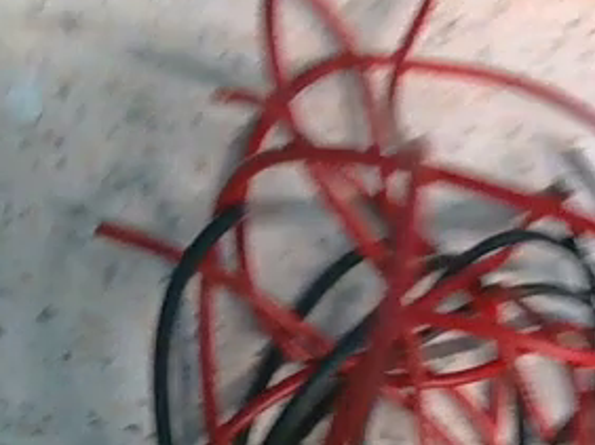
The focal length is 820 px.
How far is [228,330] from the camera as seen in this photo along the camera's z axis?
0.556 ft

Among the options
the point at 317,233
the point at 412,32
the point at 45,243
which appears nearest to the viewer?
the point at 45,243

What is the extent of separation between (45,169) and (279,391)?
6.2 centimetres

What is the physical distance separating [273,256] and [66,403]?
0.052 m

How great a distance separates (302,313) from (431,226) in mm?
43

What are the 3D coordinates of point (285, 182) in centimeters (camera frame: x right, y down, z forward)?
(-0.2, -0.9, 18.3)

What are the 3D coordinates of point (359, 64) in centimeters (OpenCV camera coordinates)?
(1.5, -3.8, 19.7)

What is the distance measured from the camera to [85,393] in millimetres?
154

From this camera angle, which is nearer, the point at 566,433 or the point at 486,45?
the point at 566,433

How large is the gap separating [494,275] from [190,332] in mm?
81

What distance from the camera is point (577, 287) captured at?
215 mm

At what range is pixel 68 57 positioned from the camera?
0.168 meters

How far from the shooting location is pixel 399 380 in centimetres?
17.4

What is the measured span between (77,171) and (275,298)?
0.048 meters

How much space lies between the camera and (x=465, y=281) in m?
0.170

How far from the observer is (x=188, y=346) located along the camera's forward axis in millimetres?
165

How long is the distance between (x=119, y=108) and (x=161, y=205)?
21 millimetres

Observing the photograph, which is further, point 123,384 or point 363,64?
point 363,64

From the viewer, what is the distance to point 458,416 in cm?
18.9

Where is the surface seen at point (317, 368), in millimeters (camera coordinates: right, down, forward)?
(4, 26, 144)

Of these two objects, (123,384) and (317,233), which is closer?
(123,384)

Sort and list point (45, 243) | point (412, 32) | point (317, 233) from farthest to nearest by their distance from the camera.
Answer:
point (412, 32), point (317, 233), point (45, 243)

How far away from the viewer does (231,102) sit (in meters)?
0.181
